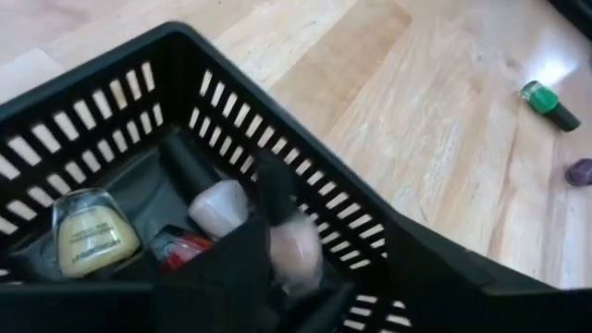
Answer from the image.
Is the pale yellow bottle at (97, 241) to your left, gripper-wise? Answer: Yes
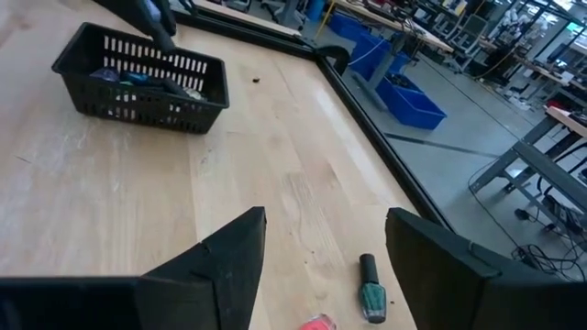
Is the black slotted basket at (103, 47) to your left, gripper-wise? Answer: Yes
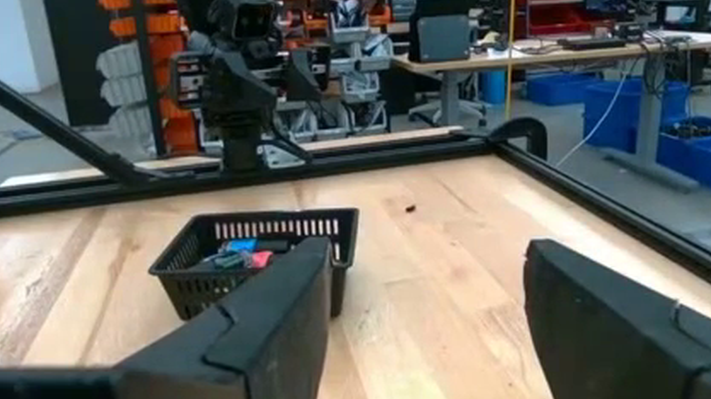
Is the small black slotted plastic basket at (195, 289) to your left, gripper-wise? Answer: Yes
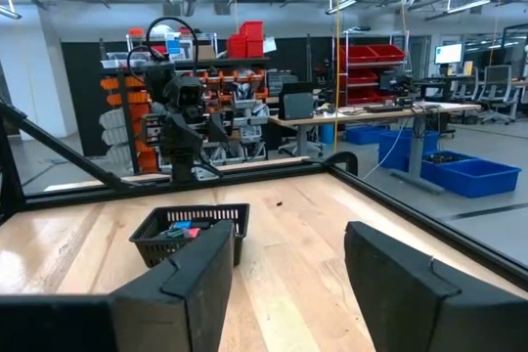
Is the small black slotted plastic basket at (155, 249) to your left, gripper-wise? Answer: Yes
